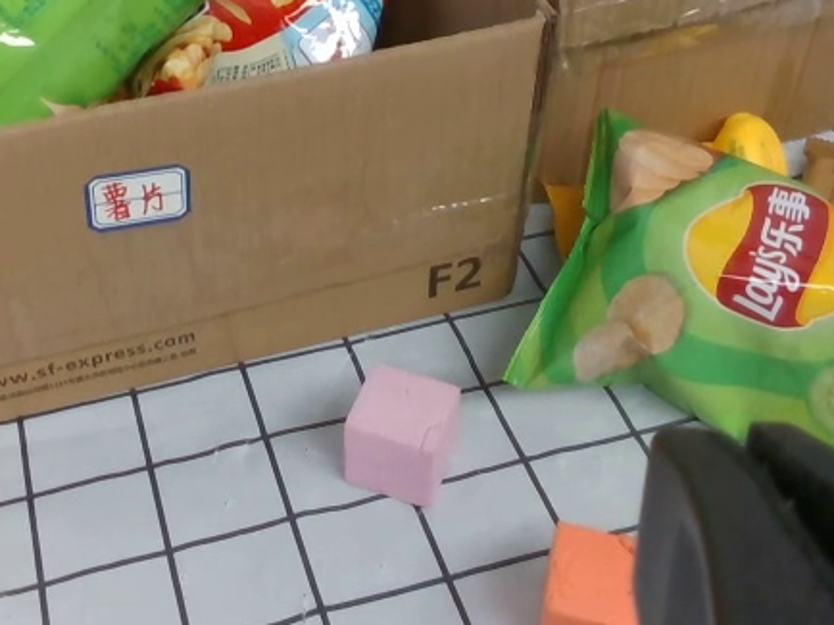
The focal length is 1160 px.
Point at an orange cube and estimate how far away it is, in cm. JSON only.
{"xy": [587, 597], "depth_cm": 37.9}
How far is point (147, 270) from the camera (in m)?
0.449
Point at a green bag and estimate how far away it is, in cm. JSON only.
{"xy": [16, 14], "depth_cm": 39.9}
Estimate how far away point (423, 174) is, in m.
0.458
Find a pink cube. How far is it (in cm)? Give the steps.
Pixel: (404, 414)
Opposite edges: (381, 493), (418, 376)
Size in the image = sqrt((418 - 381)^2 + (493 - 376)^2) = 123 px
Physical size: about 4.8 cm
Depth = focal length * physical size / size in the image = 1160 * 4.8 / 123 = 45.3 cm
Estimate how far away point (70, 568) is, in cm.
43.6
